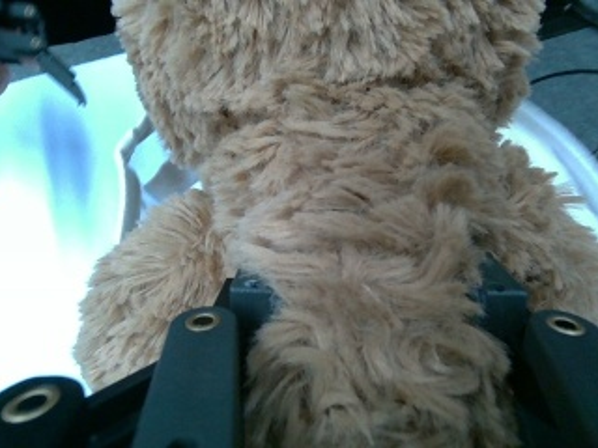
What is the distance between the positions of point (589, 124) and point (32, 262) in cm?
144.2

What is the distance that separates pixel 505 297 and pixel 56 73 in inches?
13.79

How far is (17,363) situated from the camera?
0.360 meters

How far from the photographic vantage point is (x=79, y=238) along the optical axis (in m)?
0.402

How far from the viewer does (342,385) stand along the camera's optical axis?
0.064m

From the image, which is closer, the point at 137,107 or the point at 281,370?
the point at 281,370

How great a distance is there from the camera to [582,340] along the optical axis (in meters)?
0.063

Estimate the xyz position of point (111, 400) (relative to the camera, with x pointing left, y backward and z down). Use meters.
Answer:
(0.029, -0.064, 0.027)

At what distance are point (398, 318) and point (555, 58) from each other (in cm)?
158.9

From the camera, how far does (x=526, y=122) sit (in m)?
0.431

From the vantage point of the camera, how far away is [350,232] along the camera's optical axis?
0.074m

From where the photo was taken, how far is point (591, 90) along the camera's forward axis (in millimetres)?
1241

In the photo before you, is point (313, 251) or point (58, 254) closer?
point (313, 251)

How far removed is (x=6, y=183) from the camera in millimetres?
430

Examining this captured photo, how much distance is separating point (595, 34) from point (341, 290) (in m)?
1.730

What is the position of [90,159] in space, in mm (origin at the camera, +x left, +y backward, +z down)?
(217, -434, -67)

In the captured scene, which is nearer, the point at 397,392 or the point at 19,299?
the point at 397,392
